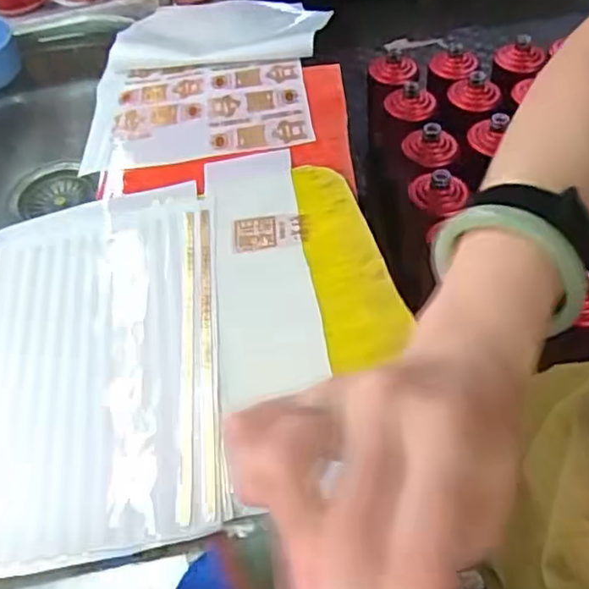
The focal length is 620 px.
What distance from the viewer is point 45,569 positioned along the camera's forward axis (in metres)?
0.345

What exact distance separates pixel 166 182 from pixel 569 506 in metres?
0.376

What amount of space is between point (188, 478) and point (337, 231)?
0.652ft

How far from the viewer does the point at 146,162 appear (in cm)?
54.5

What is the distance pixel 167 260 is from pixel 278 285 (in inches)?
3.50

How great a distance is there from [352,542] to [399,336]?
232 millimetres

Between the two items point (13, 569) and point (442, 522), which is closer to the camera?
point (442, 522)

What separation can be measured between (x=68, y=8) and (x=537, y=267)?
0.747 metres

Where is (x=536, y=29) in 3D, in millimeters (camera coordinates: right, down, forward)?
(841, -919, 2075)

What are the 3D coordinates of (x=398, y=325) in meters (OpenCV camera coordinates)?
(0.066, 0.019, 0.401)

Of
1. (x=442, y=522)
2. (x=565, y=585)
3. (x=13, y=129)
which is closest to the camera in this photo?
(x=442, y=522)

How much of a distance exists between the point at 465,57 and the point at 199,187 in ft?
2.197

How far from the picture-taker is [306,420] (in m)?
0.194

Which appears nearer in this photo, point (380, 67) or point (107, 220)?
point (107, 220)

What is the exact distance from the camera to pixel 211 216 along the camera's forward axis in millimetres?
485

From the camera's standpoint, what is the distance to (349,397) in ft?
0.660

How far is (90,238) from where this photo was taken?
488 mm

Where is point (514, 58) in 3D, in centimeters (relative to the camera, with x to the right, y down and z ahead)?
(37.3, -40.0, 102.0)

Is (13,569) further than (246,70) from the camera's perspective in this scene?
No

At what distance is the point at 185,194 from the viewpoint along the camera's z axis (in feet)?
1.652

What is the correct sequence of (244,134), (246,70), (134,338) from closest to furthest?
(134,338), (244,134), (246,70)

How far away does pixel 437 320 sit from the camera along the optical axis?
285mm

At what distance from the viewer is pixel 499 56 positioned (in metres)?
1.017
